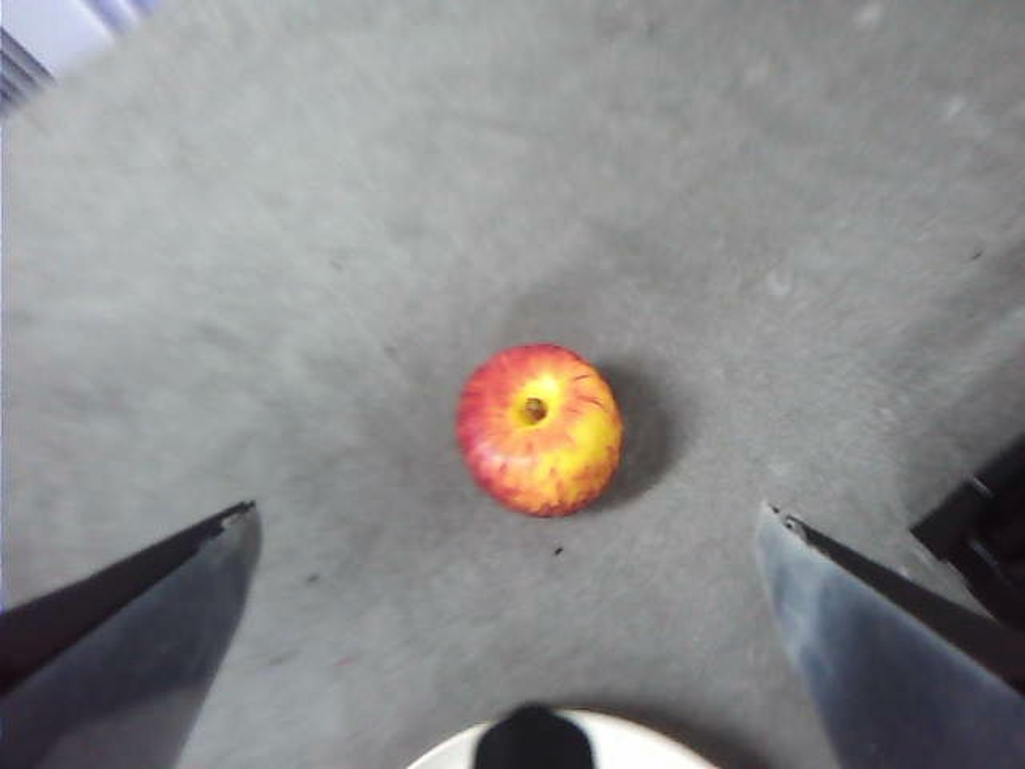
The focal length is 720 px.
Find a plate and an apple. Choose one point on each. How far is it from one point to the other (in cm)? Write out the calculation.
Plate: at (620, 744), depth ≈ 27.7 cm
Apple: at (538, 425), depth ≈ 28.1 cm
Gap across the image ≈ 12.5 cm
Depth gap = 28.1 − 27.7 = 0.4 cm
Distance = √(gap across the image² + depth gap²) = √(12.5² + 0.4²) = 12.5 cm
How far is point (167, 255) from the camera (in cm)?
45.0
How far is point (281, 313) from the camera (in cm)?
41.2
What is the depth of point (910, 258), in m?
0.333
